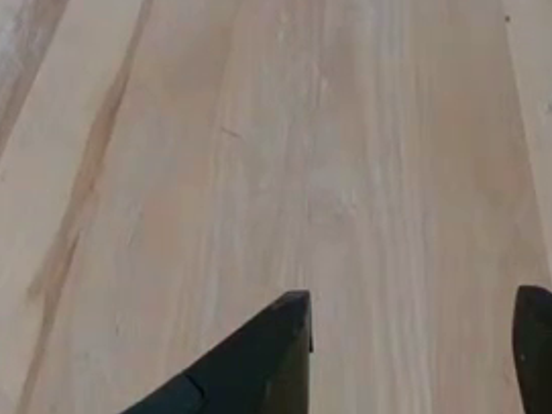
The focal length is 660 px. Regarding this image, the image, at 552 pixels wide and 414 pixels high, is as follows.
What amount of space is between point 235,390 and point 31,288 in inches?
8.48

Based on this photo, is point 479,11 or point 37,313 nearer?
point 37,313

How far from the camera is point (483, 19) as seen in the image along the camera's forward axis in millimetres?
330

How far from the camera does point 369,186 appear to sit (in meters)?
0.276

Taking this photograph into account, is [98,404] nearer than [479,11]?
Yes

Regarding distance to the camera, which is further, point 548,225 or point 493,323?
point 548,225

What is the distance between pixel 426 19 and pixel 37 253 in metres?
0.216

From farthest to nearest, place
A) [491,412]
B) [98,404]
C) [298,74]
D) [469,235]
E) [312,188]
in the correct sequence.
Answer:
[298,74]
[312,188]
[469,235]
[98,404]
[491,412]

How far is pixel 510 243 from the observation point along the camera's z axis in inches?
9.92

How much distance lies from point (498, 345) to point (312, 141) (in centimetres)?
12.0

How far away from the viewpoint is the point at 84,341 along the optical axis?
25.0 centimetres

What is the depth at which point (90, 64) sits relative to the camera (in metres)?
0.341

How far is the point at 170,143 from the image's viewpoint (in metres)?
0.303

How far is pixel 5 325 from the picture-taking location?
0.258 metres

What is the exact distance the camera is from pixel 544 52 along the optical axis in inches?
12.27

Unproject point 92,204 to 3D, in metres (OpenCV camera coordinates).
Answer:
(-0.076, -0.001, 0.287)

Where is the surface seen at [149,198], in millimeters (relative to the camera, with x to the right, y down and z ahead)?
(-52, -4, 286)

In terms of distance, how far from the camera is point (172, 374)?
238mm

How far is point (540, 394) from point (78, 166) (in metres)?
0.250

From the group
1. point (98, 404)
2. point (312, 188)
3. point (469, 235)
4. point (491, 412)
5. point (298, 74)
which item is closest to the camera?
point (491, 412)

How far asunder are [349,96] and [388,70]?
1.01 inches

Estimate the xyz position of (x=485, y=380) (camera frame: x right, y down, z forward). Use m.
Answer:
(0.072, 0.060, 0.221)

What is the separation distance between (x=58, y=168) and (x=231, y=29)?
11.3 cm
